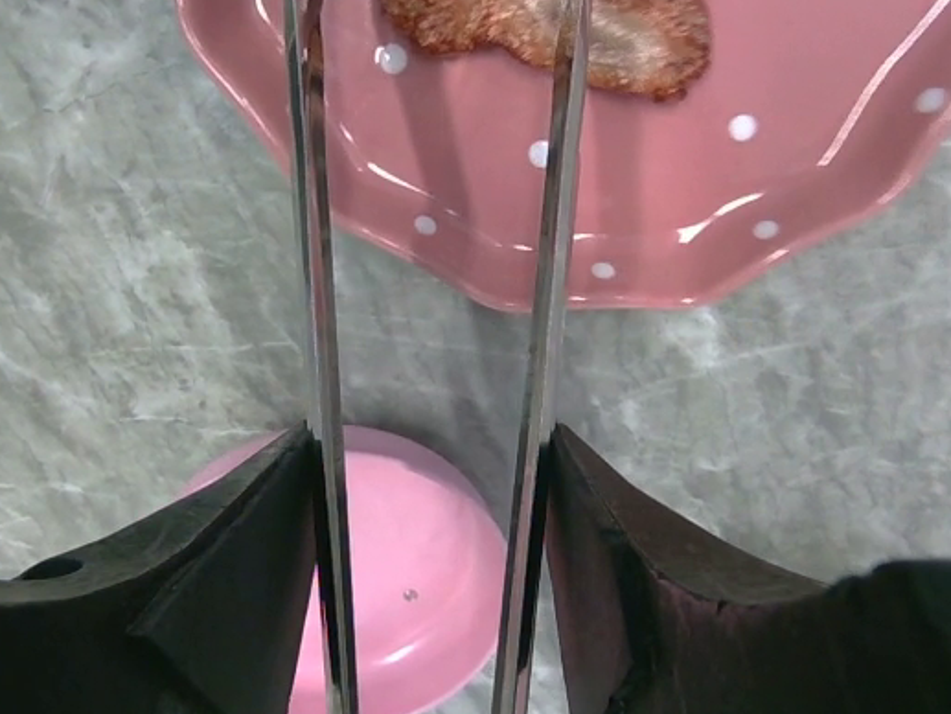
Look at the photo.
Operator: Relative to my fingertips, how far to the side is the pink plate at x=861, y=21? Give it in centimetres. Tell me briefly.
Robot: Probably 10.0cm to the right.
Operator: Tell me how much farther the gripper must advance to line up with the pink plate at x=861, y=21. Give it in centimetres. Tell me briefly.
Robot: 8.7cm forward.
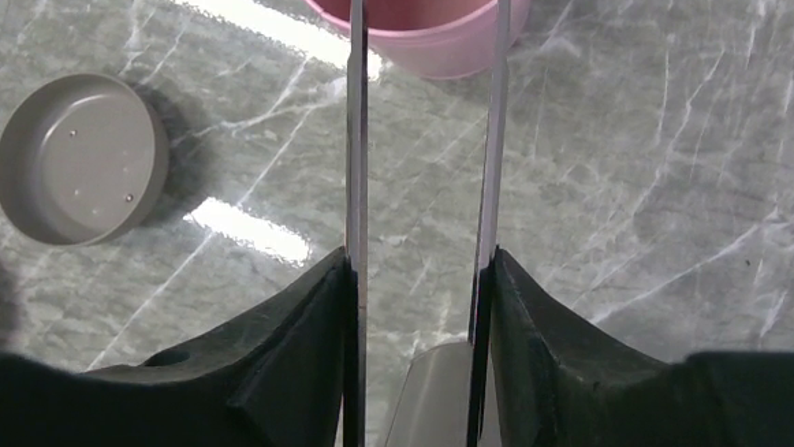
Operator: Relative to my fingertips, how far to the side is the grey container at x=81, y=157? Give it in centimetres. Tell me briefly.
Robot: Probably 23.8cm to the left.
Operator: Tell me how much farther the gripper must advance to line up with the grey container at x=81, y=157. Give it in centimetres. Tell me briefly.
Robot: 16.5cm forward.
